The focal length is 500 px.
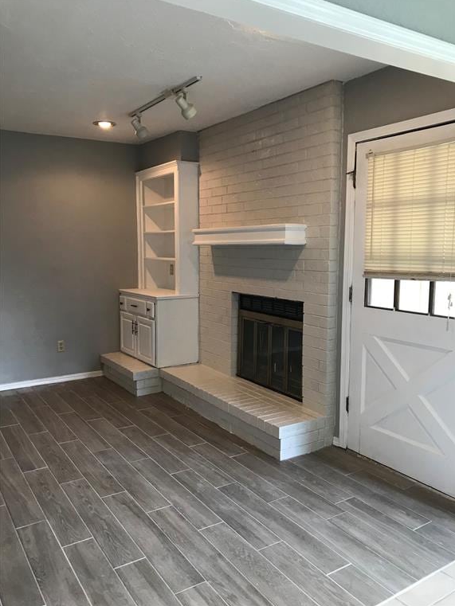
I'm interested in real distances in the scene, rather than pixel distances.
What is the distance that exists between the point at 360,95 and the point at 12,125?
3.08 metres

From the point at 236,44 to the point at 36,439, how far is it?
297cm

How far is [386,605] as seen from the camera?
78.8 inches

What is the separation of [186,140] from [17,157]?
1.63m

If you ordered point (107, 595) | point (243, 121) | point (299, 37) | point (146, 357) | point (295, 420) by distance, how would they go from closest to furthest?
point (299, 37) < point (107, 595) < point (295, 420) < point (243, 121) < point (146, 357)

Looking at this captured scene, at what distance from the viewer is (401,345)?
9.96 ft

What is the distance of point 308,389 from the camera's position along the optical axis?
362cm

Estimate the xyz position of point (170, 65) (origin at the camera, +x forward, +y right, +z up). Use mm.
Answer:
(2966, -340, 1406)

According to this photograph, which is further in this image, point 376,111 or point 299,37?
point 376,111

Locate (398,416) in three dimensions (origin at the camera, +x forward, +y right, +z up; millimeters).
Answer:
(3079, 1052, -700)

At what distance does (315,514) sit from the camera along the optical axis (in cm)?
267

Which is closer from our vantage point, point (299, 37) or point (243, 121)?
point (299, 37)

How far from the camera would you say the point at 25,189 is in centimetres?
483

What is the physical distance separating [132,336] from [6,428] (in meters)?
1.59

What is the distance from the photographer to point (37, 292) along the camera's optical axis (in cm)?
499

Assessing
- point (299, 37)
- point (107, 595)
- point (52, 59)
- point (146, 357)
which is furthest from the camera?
point (146, 357)

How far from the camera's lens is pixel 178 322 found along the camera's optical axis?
15.8ft

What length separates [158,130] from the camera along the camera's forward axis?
4.70 metres

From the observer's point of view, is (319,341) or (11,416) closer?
(319,341)

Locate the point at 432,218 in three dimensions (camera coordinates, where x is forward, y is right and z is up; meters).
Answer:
(2.78, 1.14, 0.47)

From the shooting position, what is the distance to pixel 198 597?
6.71ft

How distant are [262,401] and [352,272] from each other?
120cm

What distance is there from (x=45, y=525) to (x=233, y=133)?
3.22m
